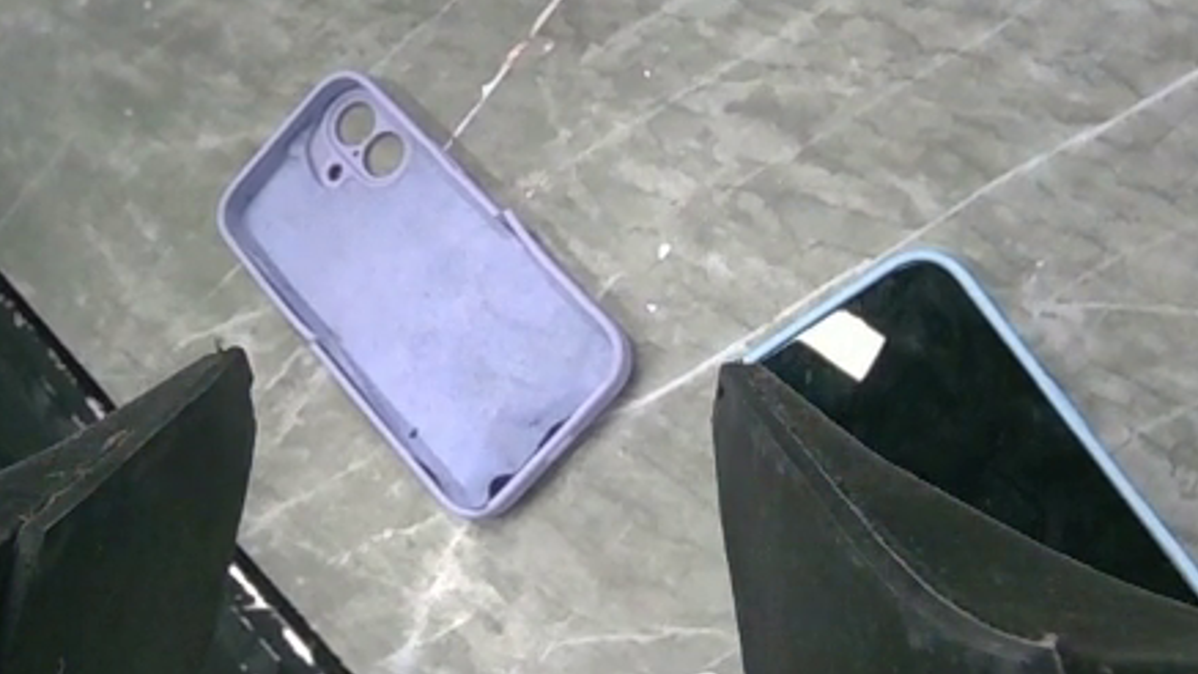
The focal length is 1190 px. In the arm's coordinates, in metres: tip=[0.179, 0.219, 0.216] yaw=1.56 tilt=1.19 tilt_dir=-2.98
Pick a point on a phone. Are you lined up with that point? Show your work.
Phone: at (908, 360)
Spot straight below the gripper: (801, 488)
Error right in the picture ≈ 0.033 m
Error up in the picture ≈ 0.031 m
Picture right, in the arm's axes = (cos(yaw), sin(yaw)) = (cos(1.56), sin(1.56)) = (0.011, 1.000)
Picture up, in the arm's axes = (-sin(yaw), cos(yaw)) = (-1.000, 0.011)
Move = error right * picture right + error up * picture up = 0.033 * (0.011, 1.000) + 0.031 * (-1.000, 0.011) = (-0.031, 0.033) m
Target = tip + move = (0.179, 0.219) + (-0.031, 0.033) = (0.148, 0.252) m
Length of the move = sqrt((-0.031)^2 + 0.033^2) = 0.045 m
Lined up (within 0.02 m)? 0.045 >= 0.02, so no
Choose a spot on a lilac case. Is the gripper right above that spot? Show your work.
Lilac case: at (472, 352)
Spot straight below the gripper: (801, 488)
Error right in the picture ≈ -0.098 m
Error up in the picture ≈ 0.044 m
Picture right, in the arm's axes = (cos(yaw), sin(yaw)) = (cos(1.56), sin(1.56)) = (0.011, 1.000)
Picture up, in the arm's axes = (-sin(yaw), cos(yaw)) = (-1.000, 0.011)
Move = error right * picture right + error up * picture up = -0.098 * (0.011, 1.000) + 0.044 * (-1.000, 0.011) = (-0.045, -0.098) m
Target = tip + move = (0.179, 0.219) + (-0.045, -0.098) = (0.134, 0.121) m
Length of the move = sqrt((-0.045)^2 + (-0.098)^2) = 0.108 m
Lined up (within 0.02 m)? 0.108 >= 0.02, so no
